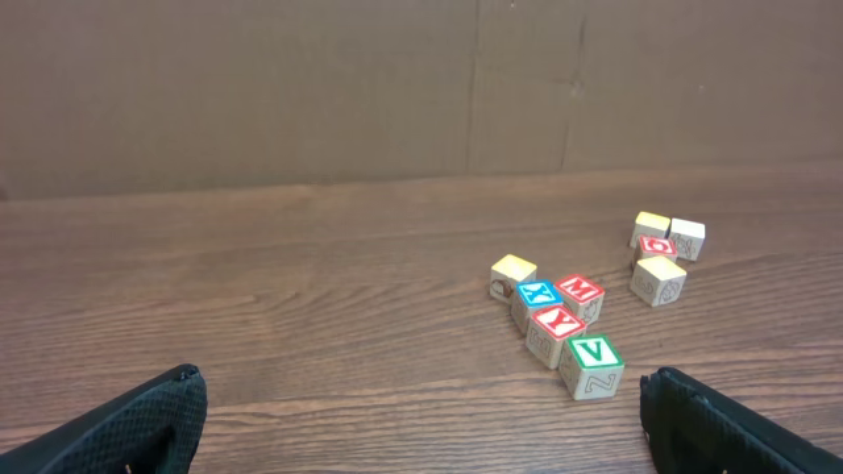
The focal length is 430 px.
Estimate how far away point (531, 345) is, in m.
0.327
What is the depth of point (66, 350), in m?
0.329
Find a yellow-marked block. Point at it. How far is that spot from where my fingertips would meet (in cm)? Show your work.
Where the fingertips would meet: at (418, 389), depth ≈ 9.5 cm
Yellow-marked block: at (660, 275), depth ≈ 36.2 cm
Forward = object depth - fingertip depth = 36.2 - 9.5 = 26.7 cm
Right of the fingertips ≈ 20.3 cm
Down from the fingertips ≈ -0.2 cm
Total distance = √(forward² + right² + down²) = √(26.7² + 20.3² + (-0.2)²) = 33.5 cm
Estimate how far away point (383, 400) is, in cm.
29.1
